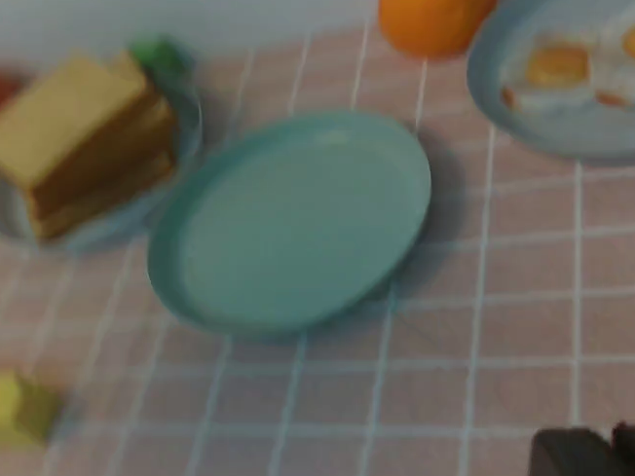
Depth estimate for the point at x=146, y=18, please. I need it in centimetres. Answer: That's 70.9 cm.
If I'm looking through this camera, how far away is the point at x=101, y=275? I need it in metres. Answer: 0.600 m.
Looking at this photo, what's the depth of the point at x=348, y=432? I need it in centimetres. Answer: 45.4 cm.
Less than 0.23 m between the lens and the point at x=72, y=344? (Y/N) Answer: N
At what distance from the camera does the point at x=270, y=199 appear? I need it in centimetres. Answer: 58.7 cm, roughly.
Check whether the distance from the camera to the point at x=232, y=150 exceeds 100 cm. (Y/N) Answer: N
